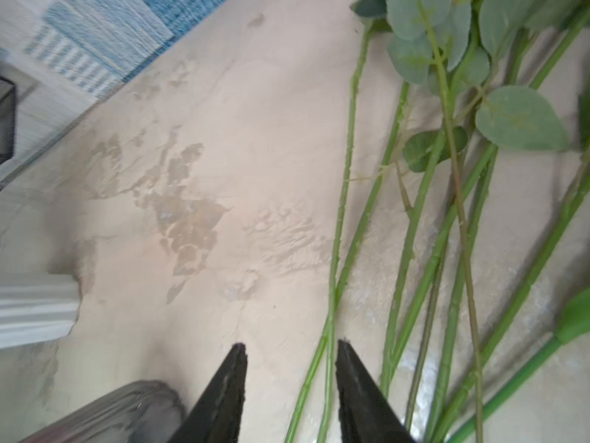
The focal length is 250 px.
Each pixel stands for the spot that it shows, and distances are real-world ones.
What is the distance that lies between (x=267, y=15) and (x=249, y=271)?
0.272 meters

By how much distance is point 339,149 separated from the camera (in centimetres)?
21.5

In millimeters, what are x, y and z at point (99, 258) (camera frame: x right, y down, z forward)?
(-272, 49, 341)

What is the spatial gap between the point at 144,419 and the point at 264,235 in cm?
17.6

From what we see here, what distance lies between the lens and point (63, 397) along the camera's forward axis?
32.0 cm

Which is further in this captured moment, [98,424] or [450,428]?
[98,424]

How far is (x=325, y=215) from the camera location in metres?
0.210

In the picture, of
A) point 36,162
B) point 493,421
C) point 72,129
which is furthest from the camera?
point 36,162

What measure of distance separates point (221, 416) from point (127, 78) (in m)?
0.531

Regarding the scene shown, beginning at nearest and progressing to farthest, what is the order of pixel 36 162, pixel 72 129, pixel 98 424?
pixel 98 424 < pixel 72 129 < pixel 36 162

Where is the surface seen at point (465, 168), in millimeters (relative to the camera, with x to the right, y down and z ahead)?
(117, -34, 172)

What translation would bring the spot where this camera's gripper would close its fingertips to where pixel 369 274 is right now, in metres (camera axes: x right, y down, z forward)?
(0.058, -0.012, 0.092)

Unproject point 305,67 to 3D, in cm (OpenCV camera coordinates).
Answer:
(1.1, -14.4, 24.7)

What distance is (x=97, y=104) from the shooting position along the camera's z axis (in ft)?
1.447

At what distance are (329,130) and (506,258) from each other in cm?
15.5

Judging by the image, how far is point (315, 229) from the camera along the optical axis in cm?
21.1

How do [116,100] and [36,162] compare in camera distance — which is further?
[36,162]

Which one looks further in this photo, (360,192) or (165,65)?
(165,65)

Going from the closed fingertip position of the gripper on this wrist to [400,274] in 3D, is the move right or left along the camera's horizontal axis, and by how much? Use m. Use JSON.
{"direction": "right", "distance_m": 0.075}

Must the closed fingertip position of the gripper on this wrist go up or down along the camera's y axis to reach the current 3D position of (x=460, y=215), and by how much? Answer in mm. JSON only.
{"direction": "up", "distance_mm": 53}

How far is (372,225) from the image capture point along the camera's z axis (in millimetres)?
192

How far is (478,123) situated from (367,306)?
136 millimetres

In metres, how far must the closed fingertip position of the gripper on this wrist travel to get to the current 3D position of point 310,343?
0.110

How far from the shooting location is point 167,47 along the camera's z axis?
1.287ft

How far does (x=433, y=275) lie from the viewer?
16.8 cm

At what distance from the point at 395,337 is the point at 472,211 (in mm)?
94

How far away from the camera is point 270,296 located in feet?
0.715
